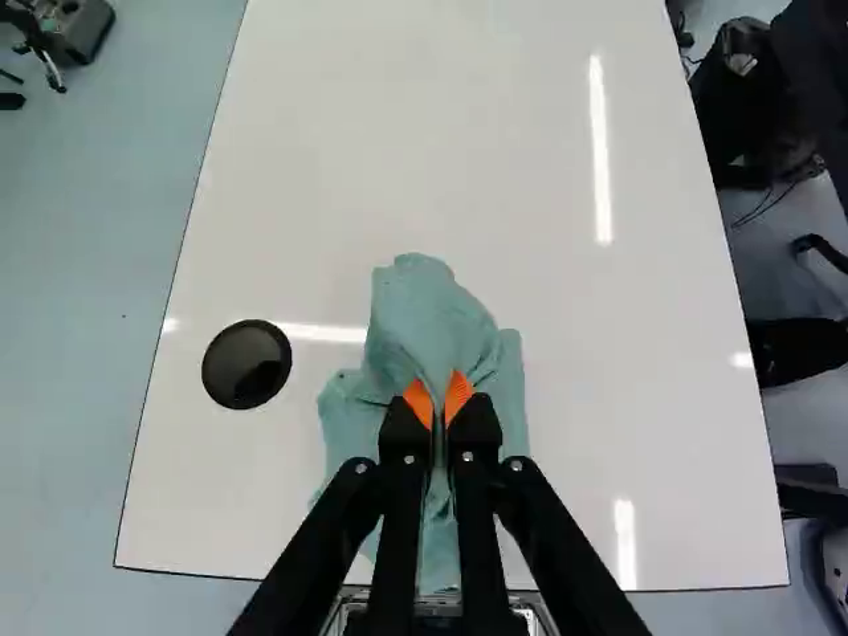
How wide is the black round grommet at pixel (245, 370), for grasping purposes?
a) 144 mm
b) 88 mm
b
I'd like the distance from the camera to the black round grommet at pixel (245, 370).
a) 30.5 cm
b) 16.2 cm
a
